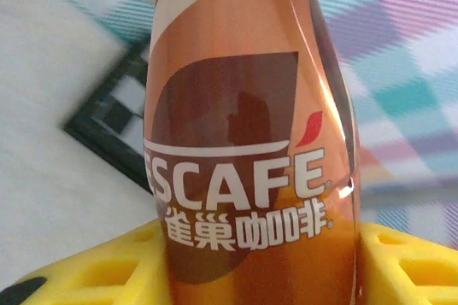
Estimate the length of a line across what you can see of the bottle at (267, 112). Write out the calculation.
Real size ≈ 4.7 cm
Opposite edges: (144, 112), (352, 112)
Apparent size = 352 - 144 = 208 px
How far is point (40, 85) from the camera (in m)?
0.40
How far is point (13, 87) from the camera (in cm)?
37.4
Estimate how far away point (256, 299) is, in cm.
6.9
